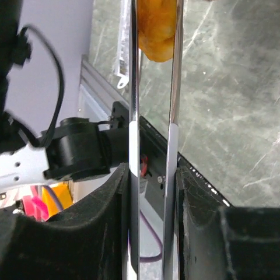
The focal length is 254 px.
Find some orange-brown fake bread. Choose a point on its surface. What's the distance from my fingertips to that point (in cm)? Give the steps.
Where the fingertips would meet: at (156, 170), depth ≈ 14.9 cm
Orange-brown fake bread: at (156, 29), depth ≈ 14.5 cm
Ahead = object depth − fingertip depth = 14.5 − 14.9 = -0.4 cm
Right of the fingertips ≈ 0.0 cm
Down from the fingertips ≈ -8.1 cm
Straight-line distance = √(ahead² + right² + down²) = √((-0.4)² + 0.0² + (-8.1)²) = 8.1 cm
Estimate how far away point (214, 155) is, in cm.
30.8
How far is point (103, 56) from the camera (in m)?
0.513
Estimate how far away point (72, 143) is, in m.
0.338
